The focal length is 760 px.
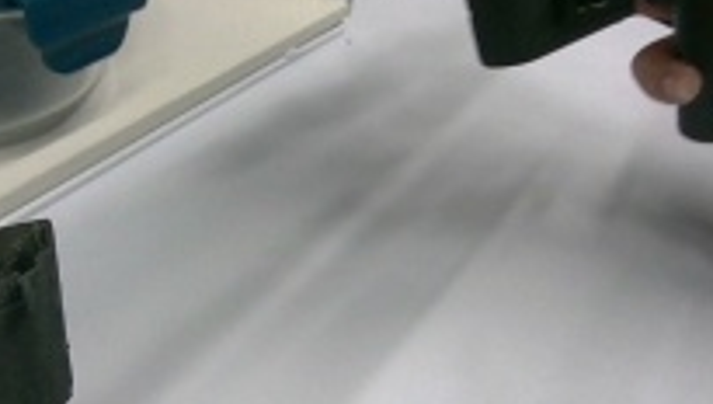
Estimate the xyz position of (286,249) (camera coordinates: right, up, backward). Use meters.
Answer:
(-0.026, -0.018, -0.282)

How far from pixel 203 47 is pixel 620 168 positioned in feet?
0.692

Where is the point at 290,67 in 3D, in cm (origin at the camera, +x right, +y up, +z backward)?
(-3.3, 6.7, -38.2)

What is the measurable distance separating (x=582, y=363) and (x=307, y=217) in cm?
11.7

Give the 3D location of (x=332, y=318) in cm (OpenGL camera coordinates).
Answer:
(-0.8, -4.0, -26.0)

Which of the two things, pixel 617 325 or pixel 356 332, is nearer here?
pixel 356 332

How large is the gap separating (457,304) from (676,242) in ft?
0.404

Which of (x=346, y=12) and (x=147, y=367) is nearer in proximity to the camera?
(x=147, y=367)

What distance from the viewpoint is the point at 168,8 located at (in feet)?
1.216

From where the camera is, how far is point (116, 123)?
11.69 inches

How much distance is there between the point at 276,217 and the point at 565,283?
0.384ft

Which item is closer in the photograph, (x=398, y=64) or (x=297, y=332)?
(x=297, y=332)

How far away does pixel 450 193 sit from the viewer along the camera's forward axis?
329 mm

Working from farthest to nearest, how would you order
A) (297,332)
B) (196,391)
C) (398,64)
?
(398,64)
(297,332)
(196,391)

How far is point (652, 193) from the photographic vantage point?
36.2 centimetres

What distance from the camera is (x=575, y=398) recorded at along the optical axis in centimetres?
25.5

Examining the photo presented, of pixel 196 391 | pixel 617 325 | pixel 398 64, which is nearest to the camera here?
pixel 196 391

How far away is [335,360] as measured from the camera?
0.808 ft

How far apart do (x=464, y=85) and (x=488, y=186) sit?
8.6cm

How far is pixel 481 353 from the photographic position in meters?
0.262

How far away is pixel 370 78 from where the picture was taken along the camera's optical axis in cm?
39.1

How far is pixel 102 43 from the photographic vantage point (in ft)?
0.832
